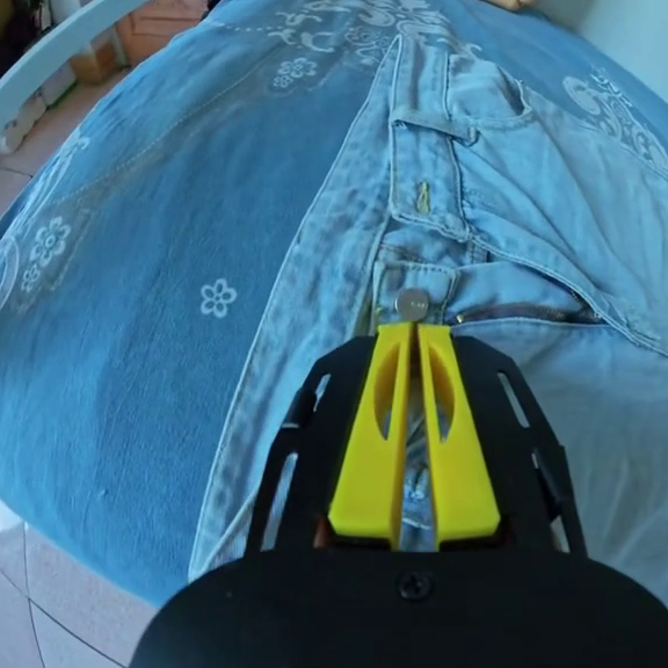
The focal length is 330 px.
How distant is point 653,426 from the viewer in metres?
0.190

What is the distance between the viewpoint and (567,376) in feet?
0.652

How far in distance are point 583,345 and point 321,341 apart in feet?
0.665

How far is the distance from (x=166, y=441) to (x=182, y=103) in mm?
295

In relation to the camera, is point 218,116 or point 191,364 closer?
point 191,364

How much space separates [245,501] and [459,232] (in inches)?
8.89

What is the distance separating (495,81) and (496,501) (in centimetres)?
38.3

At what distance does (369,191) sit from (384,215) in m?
0.026

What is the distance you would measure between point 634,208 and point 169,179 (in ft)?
1.627

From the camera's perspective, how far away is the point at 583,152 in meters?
0.270

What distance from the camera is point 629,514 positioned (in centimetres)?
16.8

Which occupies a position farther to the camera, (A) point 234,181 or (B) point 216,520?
(A) point 234,181

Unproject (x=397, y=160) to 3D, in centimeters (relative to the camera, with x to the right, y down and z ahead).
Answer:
(4.4, -13.8, 23.5)

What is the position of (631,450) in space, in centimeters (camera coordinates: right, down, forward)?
(24.4, 10.2, 18.4)

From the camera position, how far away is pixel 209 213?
23.1 cm

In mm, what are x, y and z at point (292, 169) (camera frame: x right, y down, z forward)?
(-38, -130, 247)

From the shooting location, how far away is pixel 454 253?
0.715 ft

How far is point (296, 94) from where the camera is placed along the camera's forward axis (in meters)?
0.274

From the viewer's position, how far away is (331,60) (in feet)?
0.964

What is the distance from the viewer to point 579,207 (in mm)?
230

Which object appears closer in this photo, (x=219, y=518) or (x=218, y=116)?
(x=219, y=518)
